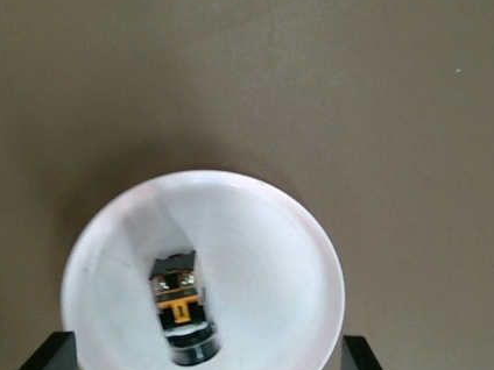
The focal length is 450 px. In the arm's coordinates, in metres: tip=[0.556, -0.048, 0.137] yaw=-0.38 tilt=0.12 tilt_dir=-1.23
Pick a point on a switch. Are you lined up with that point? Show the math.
Switch: at (183, 303)
Going straight down, the gripper lands at: (208, 230)
Gap right in the picture ≈ -0.017 m
Gap up in the picture ≈ -0.037 m
Picture right, in the arm's axes = (cos(yaw), sin(yaw)) = (cos(-0.38), sin(-0.38)) = (0.929, -0.371)
Picture up, in the arm's axes = (-sin(yaw), cos(yaw)) = (0.371, 0.929)
Move = gap right × picture right + gap up × picture up = -0.017 × (0.929, -0.371) + (-0.037) × (0.371, 0.929) = (-0.030, -0.028) m
Target = tip + move = (0.556, -0.048) + (-0.030, -0.028) = (0.526, -0.076) m
Distance to move = √((-0.030)² + (-0.028)²) = 0.041 m
Lined up (within 0.02 m)? 0.041 ≥ 0.02, so no
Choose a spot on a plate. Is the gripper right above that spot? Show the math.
Plate: at (262, 250)
Going straight down, the gripper lands at: (208, 230)
Gap right in the picture ≈ 0.035 m
Gap up in the picture ≈ -0.015 m
Picture right, in the arm's axes = (cos(yaw), sin(yaw)) = (cos(-0.38), sin(-0.38)) = (0.929, -0.371)
Picture up, in the arm's axes = (-sin(yaw), cos(yaw)) = (0.371, 0.929)
Move = gap right × picture right + gap up × picture up = 0.035 × (0.929, -0.371) + (-0.015) × (0.371, 0.929) = (0.027, -0.027) m
Target = tip + move = (0.556, -0.048) + (0.027, -0.027) = (0.583, -0.075) m
Distance to move = √(0.027² + (-0.027)²) = 0.038 m
Lined up (within 0.02 m)? 0.038 ≥ 0.02, so no
